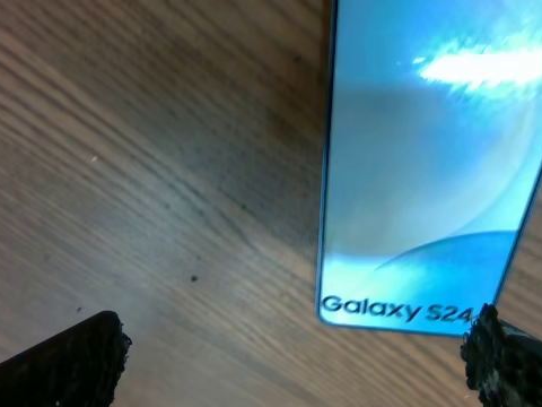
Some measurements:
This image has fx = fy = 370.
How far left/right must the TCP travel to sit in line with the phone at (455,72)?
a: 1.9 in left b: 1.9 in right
b

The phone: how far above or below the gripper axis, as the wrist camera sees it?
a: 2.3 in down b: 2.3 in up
b

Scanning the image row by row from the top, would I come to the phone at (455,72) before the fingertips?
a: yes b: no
a

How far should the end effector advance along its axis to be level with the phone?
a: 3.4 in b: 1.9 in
b

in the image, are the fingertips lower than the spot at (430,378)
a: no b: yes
a

